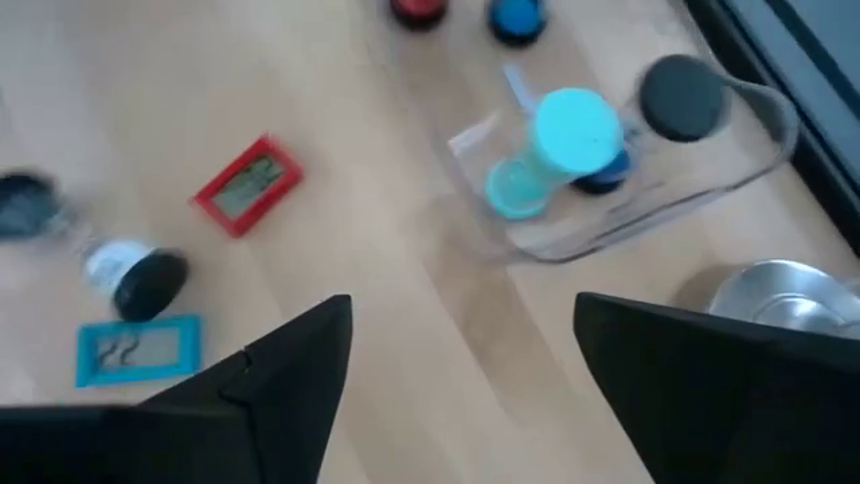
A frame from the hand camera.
### Would you need to subtract from the red timer seen at [237, 196]'s x-coordinate to reach the centre's x?
no

### If this image loads line by line from the bottom up, which of the small hourglass timer seen at [136, 273] or the red timer seen at [237, 196] appears on screen first?
the small hourglass timer

### If you pull the red timer seen at [237, 196] toward the centre of the photo, on which side of it are you, left or right?
right

